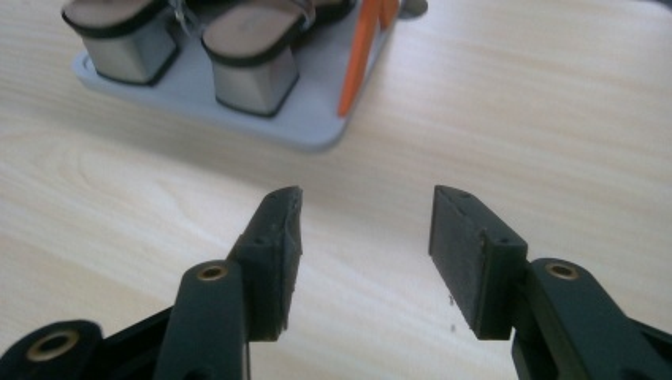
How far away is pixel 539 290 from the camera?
6.3 cm

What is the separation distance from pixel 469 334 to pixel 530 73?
223 mm

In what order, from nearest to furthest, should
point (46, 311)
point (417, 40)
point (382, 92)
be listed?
point (46, 311)
point (382, 92)
point (417, 40)

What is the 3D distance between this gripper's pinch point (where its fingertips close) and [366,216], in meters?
0.10

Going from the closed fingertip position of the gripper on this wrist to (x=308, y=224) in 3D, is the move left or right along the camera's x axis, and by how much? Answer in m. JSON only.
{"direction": "left", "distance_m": 0.026}

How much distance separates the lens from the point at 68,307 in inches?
7.77

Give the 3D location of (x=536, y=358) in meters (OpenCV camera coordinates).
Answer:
(0.037, 0.032, 0.064)

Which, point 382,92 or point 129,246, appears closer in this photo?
point 129,246

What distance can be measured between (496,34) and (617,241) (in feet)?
0.68

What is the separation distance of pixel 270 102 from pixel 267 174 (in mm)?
52

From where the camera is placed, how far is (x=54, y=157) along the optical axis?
251 mm

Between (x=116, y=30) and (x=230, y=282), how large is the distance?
9.67 inches

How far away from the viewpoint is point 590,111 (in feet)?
0.81

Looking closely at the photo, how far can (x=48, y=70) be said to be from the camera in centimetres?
29.6

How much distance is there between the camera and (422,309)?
0.620ft

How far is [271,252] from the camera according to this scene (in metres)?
0.07

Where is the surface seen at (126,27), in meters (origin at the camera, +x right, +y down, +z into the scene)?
(-0.143, -0.111, 0.234)

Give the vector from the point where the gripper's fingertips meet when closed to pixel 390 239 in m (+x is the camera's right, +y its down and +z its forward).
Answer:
(0.024, 0.024, 0.095)

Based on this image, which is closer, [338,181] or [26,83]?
[338,181]

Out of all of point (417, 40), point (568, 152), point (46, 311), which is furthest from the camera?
point (417, 40)

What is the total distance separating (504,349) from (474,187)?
9.5cm

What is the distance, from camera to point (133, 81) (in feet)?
0.87

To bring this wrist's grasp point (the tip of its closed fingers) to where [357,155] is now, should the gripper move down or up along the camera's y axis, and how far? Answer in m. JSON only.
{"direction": "up", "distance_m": 0.030}

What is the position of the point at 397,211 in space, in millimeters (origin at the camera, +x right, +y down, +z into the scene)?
(39, 13, 217)

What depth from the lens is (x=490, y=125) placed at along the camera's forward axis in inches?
9.62

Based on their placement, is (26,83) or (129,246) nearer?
(129,246)

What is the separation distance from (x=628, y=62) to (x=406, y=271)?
0.901ft
